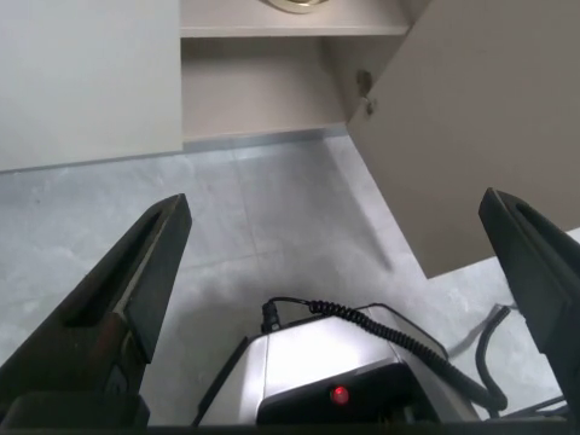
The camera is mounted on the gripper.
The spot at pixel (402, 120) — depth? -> 72.6 cm.
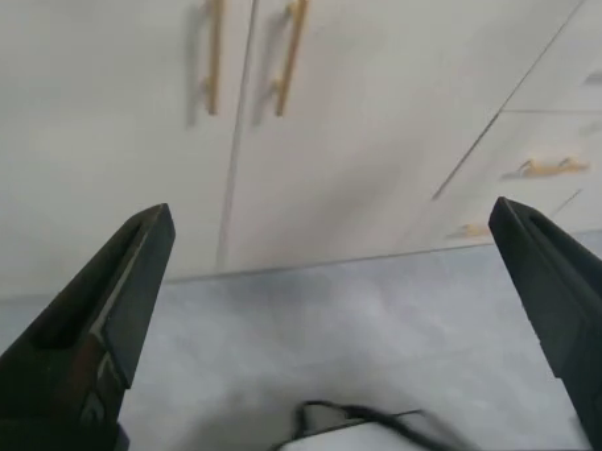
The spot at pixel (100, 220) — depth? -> 62.4 cm.
